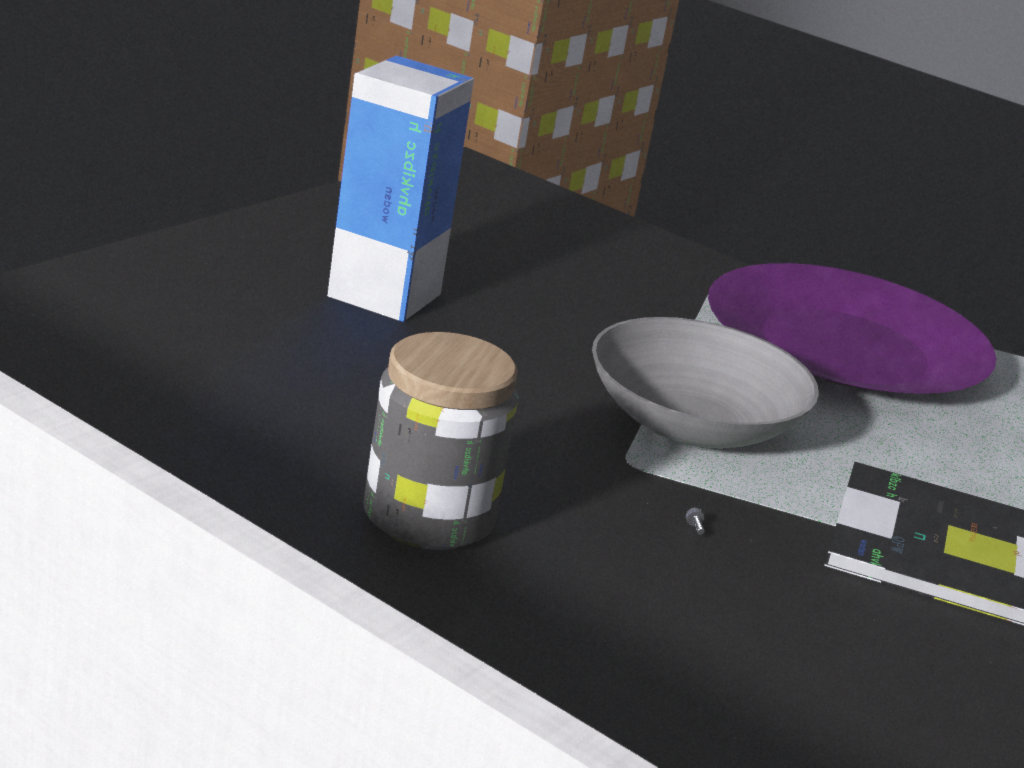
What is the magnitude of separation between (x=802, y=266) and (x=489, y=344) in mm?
549

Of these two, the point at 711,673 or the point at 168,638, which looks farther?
the point at 711,673

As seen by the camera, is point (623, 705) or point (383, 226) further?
point (383, 226)

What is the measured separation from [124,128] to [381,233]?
3088 mm

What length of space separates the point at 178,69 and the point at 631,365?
3.669 m

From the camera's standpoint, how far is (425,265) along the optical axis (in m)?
1.384

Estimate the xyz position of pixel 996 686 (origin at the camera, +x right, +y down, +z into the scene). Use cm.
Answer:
(29.7, 18.6, 105.4)

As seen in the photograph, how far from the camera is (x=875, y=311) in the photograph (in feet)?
5.039

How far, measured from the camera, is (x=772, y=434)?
123.9 centimetres

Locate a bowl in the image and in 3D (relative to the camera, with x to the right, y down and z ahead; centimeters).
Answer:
[702, 381], at (15.0, -0.2, 134.8)

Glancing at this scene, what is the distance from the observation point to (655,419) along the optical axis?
1227mm

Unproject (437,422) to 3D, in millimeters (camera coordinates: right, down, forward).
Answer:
(-45, 23, 1041)

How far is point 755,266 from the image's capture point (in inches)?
60.70

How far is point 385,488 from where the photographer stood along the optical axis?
1.076m

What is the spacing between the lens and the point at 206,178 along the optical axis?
13.349 ft

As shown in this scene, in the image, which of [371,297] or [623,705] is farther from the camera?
[371,297]

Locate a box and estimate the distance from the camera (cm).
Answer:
[399, 186], 133.5 cm

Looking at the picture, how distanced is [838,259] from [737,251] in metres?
0.267

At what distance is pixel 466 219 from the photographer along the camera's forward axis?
1599 mm
